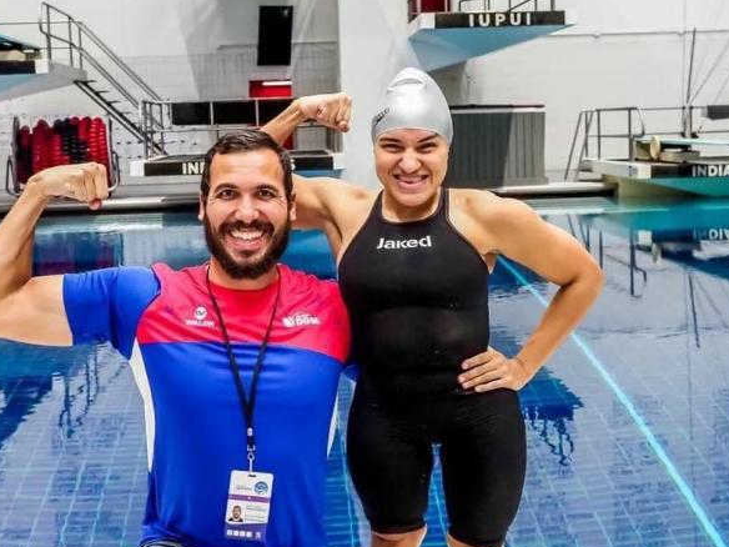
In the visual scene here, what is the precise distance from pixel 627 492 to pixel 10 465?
2.42 m

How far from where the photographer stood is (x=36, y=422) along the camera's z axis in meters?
4.64

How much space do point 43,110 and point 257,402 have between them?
16.1 meters

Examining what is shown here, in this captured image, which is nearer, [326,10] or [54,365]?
[54,365]

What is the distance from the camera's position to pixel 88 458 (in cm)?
409

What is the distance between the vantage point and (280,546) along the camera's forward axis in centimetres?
181

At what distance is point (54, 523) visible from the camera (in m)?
3.42

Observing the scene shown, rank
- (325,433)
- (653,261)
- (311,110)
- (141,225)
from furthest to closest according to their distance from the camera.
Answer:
(141,225) > (653,261) > (311,110) > (325,433)

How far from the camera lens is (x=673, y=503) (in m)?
3.56

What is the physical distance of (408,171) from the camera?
7.05 feet

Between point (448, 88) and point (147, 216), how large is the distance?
567cm

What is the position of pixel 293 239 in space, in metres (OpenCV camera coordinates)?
(-0.83, -0.40, 11.81)

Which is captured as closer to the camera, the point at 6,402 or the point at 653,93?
the point at 6,402

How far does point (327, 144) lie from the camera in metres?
17.0

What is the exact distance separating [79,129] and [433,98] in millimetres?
13767

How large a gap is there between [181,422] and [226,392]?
0.10m

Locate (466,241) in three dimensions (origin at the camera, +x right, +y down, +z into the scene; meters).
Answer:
(0.22, -0.07, 2.23)

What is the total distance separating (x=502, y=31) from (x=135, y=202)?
607cm

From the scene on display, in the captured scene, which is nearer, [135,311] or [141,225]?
[135,311]

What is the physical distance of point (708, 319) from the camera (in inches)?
260

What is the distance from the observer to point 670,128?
1780 centimetres

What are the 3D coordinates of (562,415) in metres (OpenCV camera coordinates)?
(0.90, 0.65, 4.61)

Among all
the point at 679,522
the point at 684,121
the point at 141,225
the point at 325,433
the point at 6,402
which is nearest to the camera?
the point at 325,433
